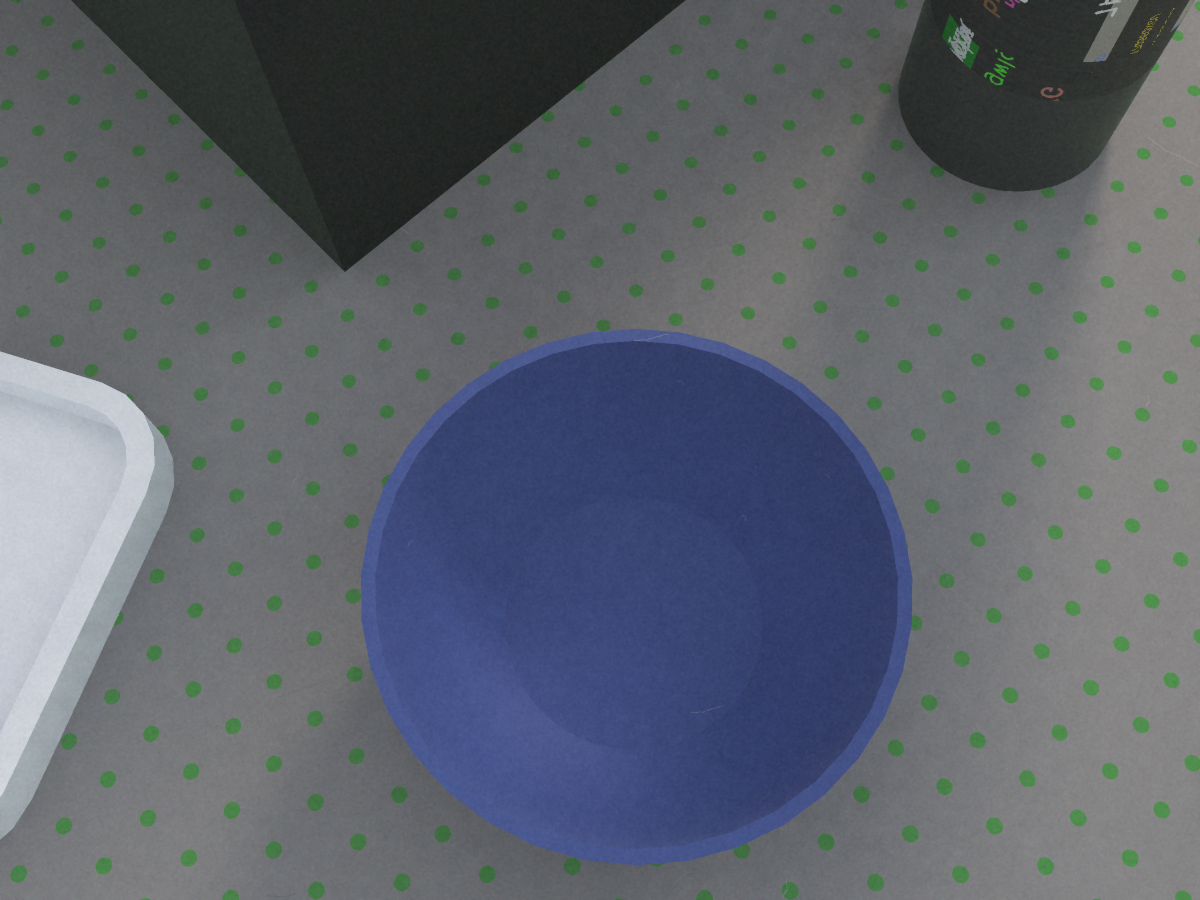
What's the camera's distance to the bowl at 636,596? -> 304mm
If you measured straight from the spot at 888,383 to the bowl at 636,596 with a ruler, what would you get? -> 87mm
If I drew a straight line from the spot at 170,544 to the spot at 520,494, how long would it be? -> 88mm
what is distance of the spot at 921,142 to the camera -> 351mm
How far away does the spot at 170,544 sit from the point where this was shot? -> 315mm
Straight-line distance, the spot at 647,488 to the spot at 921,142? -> 127mm
